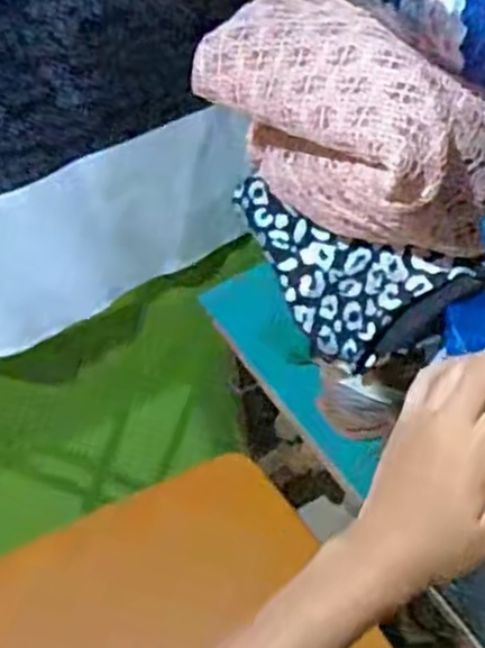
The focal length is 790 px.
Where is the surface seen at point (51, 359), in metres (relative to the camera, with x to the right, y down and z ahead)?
(-0.288, 0.053, 1.207)

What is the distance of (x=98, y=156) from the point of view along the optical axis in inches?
38.45

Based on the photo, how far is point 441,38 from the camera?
0.531 metres

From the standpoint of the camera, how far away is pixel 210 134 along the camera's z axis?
104.8 centimetres

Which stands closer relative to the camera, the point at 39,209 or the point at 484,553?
the point at 484,553

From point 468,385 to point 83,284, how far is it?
789mm

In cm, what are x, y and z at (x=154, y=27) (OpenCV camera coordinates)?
(-10.1, -34.2, 90.4)

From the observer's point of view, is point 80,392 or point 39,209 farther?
point 80,392

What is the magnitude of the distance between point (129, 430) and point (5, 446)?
0.696 ft

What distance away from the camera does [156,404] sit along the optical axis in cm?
137.3

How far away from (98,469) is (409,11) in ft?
3.375

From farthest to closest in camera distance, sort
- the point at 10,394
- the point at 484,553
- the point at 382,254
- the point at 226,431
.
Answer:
the point at 226,431
the point at 10,394
the point at 382,254
the point at 484,553

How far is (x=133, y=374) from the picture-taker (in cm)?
131.4

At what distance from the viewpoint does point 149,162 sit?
1.009 metres

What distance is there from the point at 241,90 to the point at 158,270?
19.23 inches

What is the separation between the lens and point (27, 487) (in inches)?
52.34

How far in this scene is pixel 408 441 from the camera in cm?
38.5

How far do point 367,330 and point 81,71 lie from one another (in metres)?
0.462

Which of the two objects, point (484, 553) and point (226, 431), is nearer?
point (484, 553)

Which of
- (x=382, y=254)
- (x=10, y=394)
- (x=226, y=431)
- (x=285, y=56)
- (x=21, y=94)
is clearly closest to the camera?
(x=285, y=56)

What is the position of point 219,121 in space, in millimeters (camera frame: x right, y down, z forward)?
(-30, -271, 1050)

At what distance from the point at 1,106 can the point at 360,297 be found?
46.2 centimetres

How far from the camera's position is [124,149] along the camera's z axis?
0.985m
